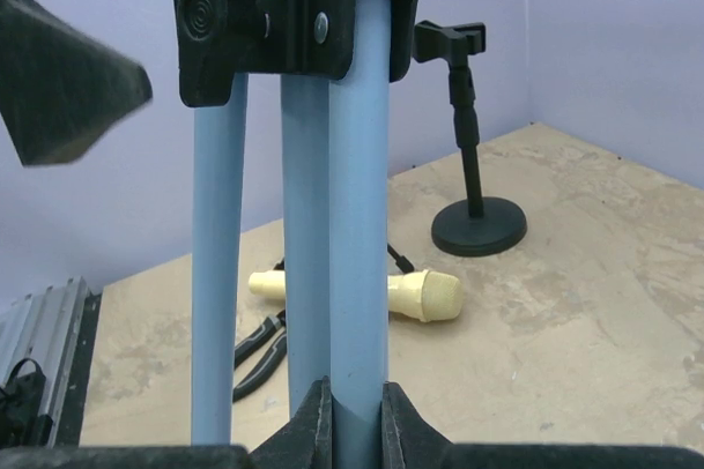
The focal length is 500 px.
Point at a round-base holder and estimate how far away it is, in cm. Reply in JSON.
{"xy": [467, 236], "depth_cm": 56.1}
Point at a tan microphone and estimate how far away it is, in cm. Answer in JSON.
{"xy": [423, 292], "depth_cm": 45.9}
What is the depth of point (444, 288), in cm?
46.1
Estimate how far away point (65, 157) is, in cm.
19.7
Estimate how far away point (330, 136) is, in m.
0.115
